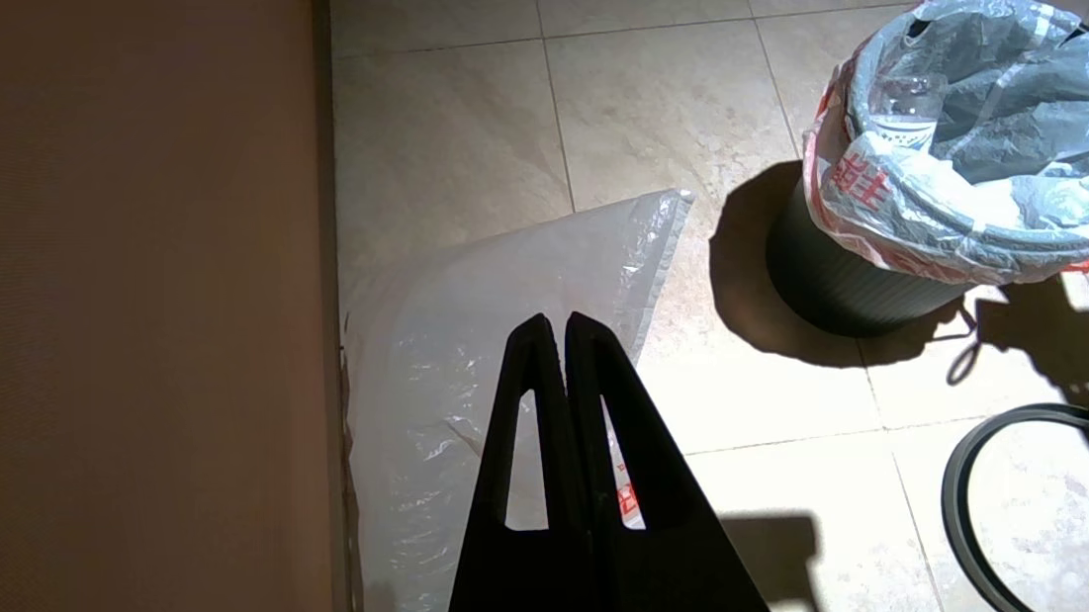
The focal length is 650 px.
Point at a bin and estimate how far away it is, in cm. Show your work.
Position in the image: (823, 283)
Edge pixels: (769, 227), (913, 319)
Size in pixels = sqrt((913 - 769)^2 + (319 - 227)^2) = 171 px
Physical size: about 18.6 cm
Depth = focal length * physical size / size in pixels = 650 * 18.6 / 171 = 70.7 cm
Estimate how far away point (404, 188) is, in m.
0.846
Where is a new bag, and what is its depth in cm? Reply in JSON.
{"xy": [472, 395], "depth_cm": 48.0}
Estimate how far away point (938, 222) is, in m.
0.503
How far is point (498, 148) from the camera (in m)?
0.875
